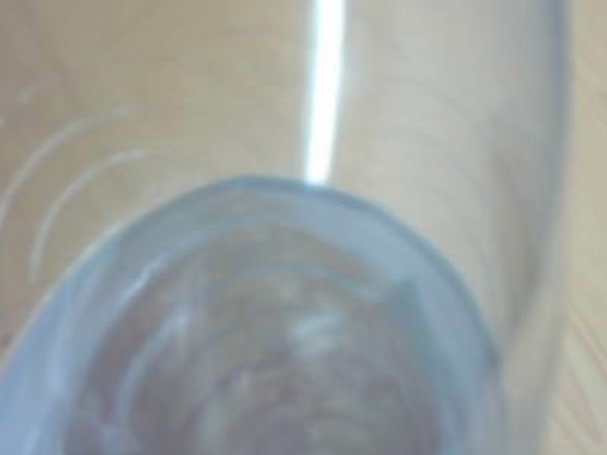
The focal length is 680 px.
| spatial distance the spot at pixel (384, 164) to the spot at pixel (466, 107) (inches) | 3.0 |
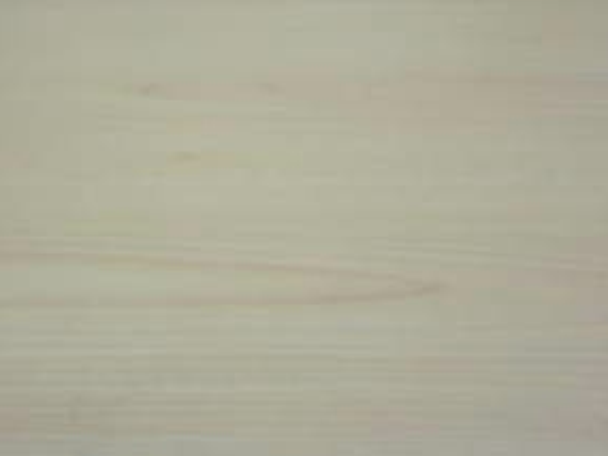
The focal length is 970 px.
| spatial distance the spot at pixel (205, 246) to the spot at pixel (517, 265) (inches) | 5.1 |
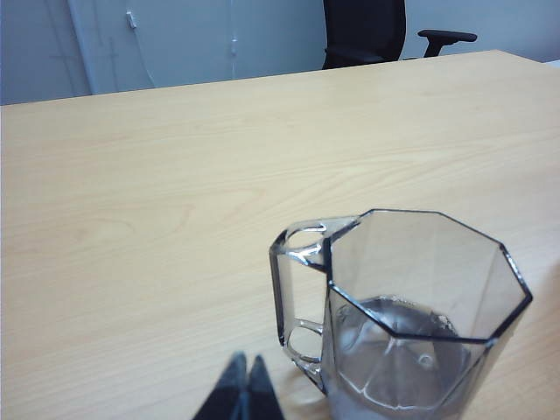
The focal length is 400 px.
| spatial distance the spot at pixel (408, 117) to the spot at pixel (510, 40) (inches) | 89.5 |
